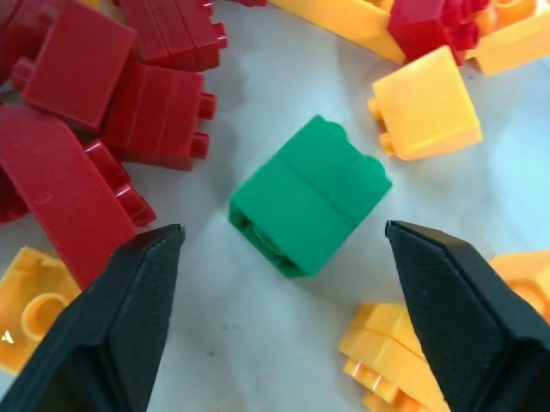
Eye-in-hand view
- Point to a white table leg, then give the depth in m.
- not in this picture
- What's the distance from my viewpoint to the green block?
- 0.102 m
